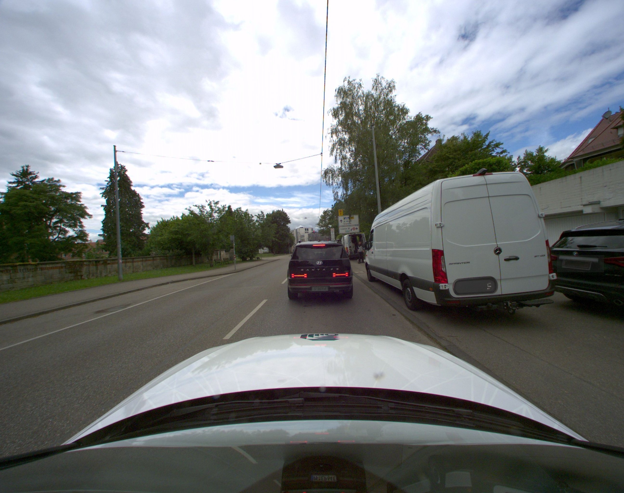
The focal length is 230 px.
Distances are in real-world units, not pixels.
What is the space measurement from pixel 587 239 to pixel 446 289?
3.71 m

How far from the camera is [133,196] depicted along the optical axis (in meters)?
46.8

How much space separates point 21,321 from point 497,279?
1179cm

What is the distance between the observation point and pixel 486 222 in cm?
394

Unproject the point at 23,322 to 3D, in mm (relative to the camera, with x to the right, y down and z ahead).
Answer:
(-8033, 2093, 6410)

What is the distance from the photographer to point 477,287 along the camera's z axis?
3.89 meters

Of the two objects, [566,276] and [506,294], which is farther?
[566,276]

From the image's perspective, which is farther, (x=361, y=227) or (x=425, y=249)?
(x=361, y=227)

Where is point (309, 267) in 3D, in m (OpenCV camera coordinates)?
(-0.19, 0.57, 6.10)

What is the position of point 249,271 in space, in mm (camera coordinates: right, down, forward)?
(-5236, 2061, 18361)

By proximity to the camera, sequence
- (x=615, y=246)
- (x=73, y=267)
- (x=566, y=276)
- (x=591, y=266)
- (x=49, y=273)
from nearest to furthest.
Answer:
(x=615, y=246) → (x=591, y=266) → (x=566, y=276) → (x=49, y=273) → (x=73, y=267)

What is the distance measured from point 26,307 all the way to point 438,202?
1289 cm

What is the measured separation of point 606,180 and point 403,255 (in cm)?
783

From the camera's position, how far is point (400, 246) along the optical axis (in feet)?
18.4

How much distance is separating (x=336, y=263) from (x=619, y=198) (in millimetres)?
8985

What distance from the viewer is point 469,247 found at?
154 inches

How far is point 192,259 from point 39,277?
17.9m

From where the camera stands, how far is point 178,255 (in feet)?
88.5

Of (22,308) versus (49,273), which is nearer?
(22,308)

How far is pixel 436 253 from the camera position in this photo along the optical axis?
13.1 ft

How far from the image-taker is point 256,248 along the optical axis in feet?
113

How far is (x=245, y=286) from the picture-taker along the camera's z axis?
31.8 feet

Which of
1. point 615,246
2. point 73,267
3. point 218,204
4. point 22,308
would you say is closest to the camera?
point 615,246
